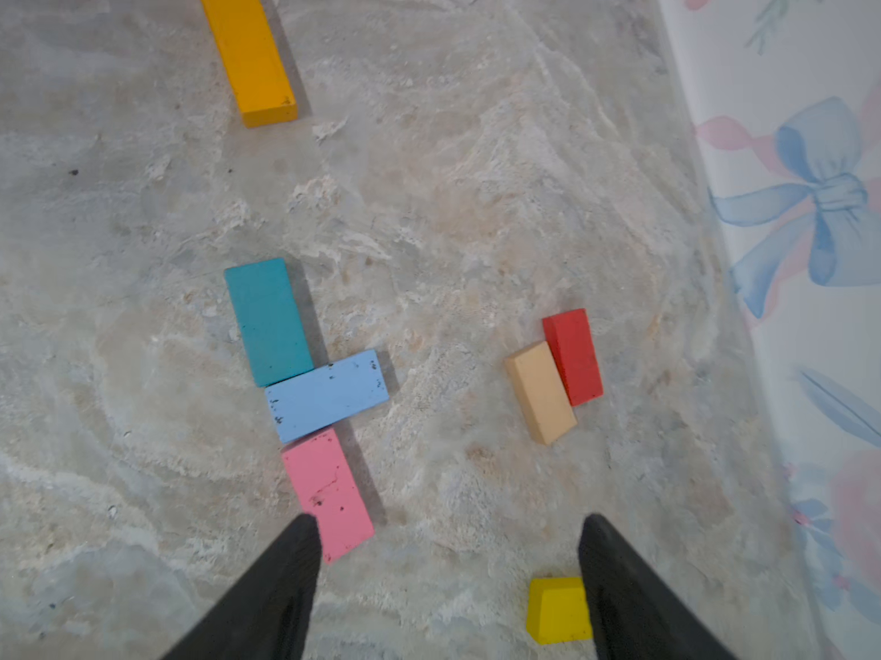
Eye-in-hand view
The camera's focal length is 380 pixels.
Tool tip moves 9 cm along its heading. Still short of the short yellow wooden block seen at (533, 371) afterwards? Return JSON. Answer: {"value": true}
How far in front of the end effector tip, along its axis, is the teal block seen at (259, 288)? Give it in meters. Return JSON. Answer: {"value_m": 0.121}
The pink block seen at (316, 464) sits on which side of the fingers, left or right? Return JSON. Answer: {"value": "left"}
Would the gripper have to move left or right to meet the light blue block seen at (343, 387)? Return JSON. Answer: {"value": "left"}
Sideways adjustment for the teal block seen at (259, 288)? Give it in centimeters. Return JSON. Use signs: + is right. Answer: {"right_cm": -10.3}
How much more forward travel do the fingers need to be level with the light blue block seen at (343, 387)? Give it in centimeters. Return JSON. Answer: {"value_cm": 10.9}
